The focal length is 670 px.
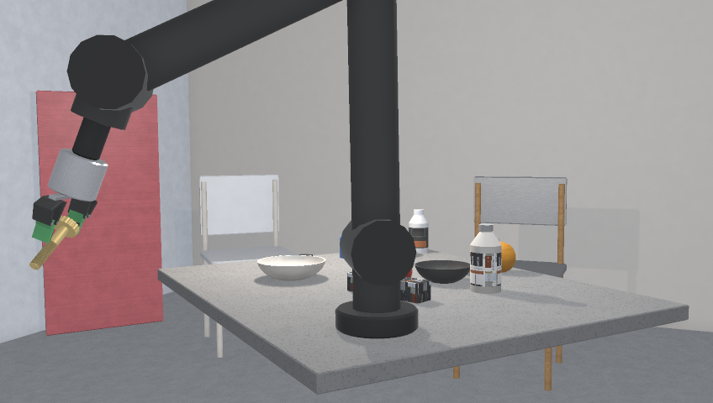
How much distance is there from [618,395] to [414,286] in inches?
68.26

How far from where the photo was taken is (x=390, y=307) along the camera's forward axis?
1.09 metres

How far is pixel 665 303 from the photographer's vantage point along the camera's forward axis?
4.228ft

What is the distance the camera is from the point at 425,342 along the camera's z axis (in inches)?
40.81

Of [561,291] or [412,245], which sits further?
[561,291]

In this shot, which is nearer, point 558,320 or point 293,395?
point 558,320

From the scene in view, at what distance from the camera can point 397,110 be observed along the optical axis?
1.08 meters

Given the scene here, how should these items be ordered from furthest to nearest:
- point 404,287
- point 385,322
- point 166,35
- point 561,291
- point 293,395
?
point 293,395, point 561,291, point 404,287, point 385,322, point 166,35

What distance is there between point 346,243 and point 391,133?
0.640 feet

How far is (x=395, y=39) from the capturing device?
42.13 inches

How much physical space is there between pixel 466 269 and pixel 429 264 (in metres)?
0.12

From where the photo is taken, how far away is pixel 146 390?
2717mm

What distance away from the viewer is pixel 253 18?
1006 mm

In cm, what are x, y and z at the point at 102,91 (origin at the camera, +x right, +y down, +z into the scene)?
(-36.1, -15.6, 94.8)

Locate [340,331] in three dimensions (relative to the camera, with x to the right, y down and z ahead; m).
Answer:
(-0.025, 0.212, 1.086)

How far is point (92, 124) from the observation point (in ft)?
3.24

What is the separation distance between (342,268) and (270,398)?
3.756 feet

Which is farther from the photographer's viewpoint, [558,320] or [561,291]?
[561,291]

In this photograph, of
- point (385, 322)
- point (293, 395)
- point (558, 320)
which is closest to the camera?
point (385, 322)

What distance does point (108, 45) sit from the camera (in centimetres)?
94.5

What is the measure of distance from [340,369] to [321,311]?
0.34m

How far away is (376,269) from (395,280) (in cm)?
3.7

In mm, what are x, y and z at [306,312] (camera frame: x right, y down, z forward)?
(-93, 206, 1232)
